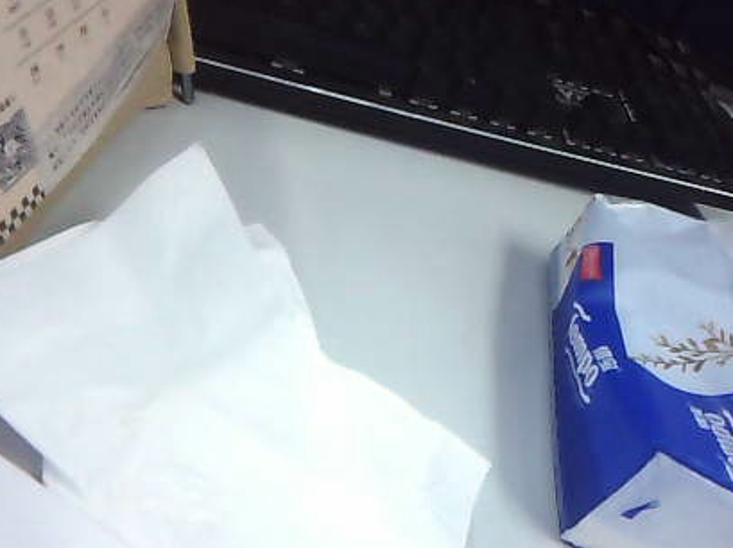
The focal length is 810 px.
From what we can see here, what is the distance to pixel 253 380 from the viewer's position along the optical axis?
0.268m

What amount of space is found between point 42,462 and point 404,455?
0.367ft

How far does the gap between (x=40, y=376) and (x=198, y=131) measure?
161 millimetres

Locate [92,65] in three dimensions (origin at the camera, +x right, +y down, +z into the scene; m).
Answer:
(-0.090, -0.069, 0.278)

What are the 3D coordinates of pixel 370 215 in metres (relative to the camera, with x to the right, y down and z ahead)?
(0.002, -0.026, 0.369)

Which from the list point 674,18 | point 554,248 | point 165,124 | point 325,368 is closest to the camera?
point 325,368

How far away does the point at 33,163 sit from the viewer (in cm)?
25.3

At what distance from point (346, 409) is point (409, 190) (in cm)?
15.0

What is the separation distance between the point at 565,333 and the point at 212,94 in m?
0.195

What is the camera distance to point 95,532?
217mm

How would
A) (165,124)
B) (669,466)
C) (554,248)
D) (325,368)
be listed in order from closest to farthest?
(669,466)
(325,368)
(165,124)
(554,248)

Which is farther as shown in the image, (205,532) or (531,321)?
(531,321)

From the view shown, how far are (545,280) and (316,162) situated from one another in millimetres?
124

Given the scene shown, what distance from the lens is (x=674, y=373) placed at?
0.278m

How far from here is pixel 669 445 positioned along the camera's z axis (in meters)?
0.246

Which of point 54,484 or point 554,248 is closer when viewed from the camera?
point 54,484

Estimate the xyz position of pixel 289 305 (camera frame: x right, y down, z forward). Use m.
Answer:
(-0.028, 0.011, 0.298)

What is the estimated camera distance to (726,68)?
67.5cm

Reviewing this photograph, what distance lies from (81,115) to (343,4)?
17.9 centimetres

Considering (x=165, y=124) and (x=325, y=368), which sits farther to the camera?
(x=165, y=124)

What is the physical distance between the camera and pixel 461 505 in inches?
10.65

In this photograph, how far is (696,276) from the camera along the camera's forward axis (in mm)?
315

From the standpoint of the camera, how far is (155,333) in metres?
0.251
